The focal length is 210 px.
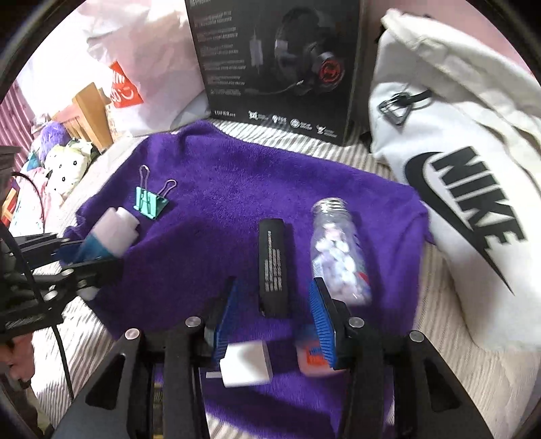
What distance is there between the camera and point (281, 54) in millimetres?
166

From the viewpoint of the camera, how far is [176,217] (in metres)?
0.19

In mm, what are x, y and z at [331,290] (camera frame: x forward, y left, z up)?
(121, -35, -37)

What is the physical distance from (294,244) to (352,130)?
194 millimetres

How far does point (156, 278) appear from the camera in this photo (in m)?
0.16

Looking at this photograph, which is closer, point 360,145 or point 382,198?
point 382,198

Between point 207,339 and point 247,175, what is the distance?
0.551ft

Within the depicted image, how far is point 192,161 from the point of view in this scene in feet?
0.72

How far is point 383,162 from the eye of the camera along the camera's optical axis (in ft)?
0.66

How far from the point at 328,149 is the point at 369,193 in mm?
104

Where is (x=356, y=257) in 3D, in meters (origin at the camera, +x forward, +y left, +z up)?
(0.124, -0.052, -0.018)

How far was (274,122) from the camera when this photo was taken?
0.26 metres

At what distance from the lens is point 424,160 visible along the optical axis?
135 mm

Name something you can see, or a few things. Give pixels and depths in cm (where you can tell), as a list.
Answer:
- clear pill bottle (338,250)
- white charger (244,368): 10.2 cm
- black stick (274,266): 15.0 cm

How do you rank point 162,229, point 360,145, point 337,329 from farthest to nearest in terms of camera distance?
point 360,145
point 162,229
point 337,329

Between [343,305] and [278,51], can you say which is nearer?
[343,305]

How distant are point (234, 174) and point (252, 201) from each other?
1.64 inches

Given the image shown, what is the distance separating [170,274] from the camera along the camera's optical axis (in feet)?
0.53
